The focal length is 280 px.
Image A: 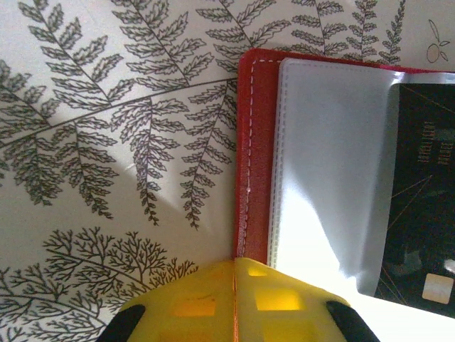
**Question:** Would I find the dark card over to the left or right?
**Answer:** right

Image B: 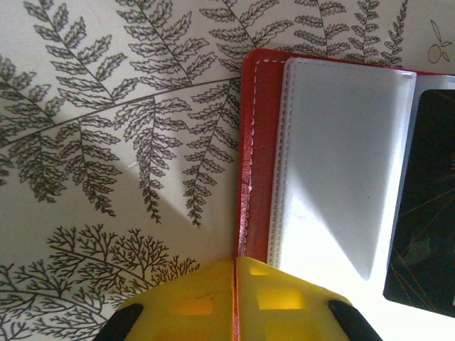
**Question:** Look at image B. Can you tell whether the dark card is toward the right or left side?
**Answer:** right

